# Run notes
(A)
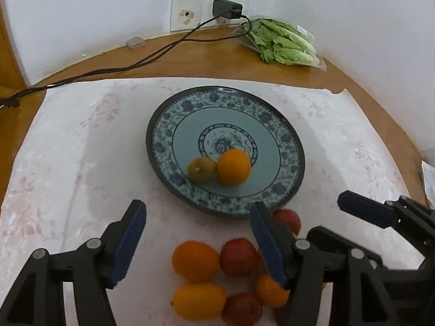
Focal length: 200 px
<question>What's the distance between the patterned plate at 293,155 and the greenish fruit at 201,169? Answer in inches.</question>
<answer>4.5</answer>
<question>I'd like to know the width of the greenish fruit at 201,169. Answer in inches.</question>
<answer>1.0</answer>
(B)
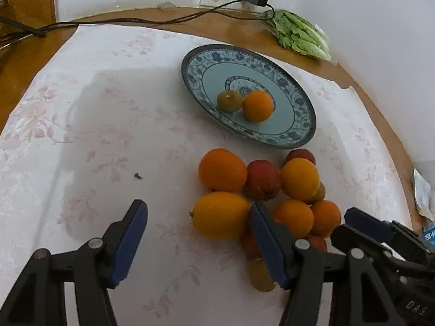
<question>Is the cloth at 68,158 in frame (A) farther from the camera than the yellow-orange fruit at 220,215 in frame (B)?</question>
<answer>Yes</answer>
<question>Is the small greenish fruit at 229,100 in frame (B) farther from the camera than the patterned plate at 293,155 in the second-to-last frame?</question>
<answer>No</answer>
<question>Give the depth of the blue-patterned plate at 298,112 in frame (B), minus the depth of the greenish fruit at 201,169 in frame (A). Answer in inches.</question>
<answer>2.3</answer>
